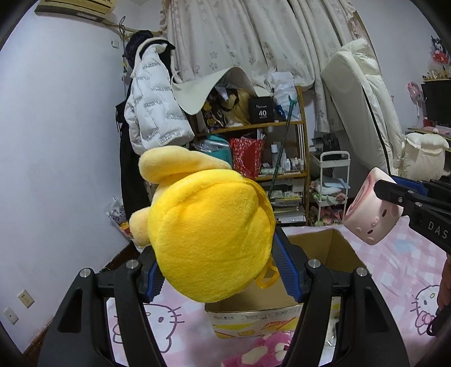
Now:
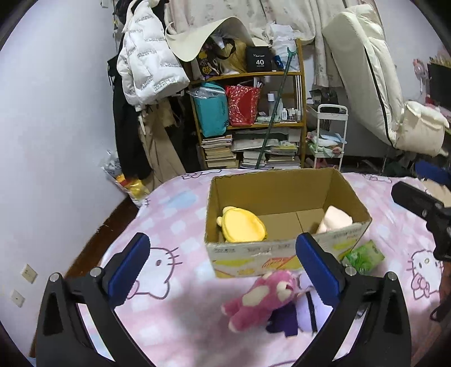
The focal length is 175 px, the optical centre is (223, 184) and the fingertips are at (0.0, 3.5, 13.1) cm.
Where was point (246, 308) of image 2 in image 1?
[245, 365]
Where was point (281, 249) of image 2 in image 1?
[278, 315]
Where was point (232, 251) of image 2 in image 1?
[231, 318]
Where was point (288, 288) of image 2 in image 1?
[286, 348]
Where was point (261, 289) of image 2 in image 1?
[260, 349]
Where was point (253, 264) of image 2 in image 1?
[253, 327]
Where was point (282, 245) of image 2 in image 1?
[279, 312]
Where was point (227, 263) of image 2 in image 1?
[226, 327]
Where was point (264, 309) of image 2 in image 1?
[262, 366]
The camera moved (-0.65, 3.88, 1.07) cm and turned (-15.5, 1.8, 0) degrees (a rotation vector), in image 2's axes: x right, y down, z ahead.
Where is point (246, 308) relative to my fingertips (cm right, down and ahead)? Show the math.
Same point in image 1: (245, 365)
Lens distortion: too large to triangulate
Depth ≈ 19.0 cm
Right of the camera ≈ 3.1 cm
Down from the camera ≈ 16.9 cm
From the fingertips = (right, down, depth) − fingertips = (3.1, 16.9, 19.0) − (0.0, 3.5, 13.1) = (3.1, 13.4, 5.9) cm
Between the fingers? no
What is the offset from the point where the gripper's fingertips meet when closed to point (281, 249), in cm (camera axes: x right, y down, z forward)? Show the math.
Same point in image 1: (278, 315)
Lens distortion: too large to triangulate
Depth ≈ 20.1 cm
Right of the camera ≈ 7.4 cm
Down from the camera ≈ 8.2 cm
From the fingertips = (right, down, depth) − fingertips = (7.4, 8.2, 20.1) − (0.0, 3.5, 13.1) = (7.4, 4.7, 7.0) cm
Between the fingers? no
